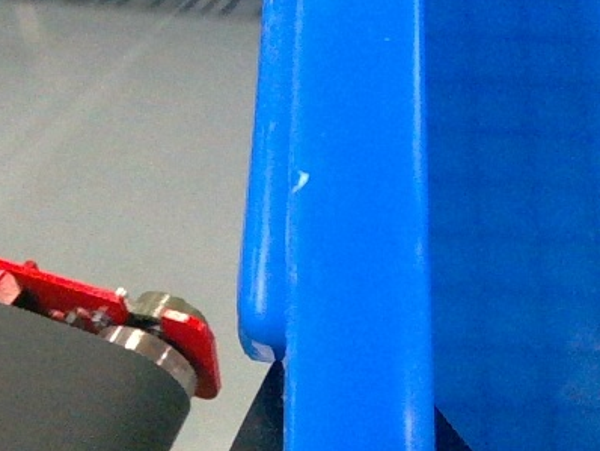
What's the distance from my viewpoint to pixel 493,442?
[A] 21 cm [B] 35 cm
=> A
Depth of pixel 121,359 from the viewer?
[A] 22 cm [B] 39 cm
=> B
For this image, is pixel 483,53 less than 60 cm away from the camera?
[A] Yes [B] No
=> A
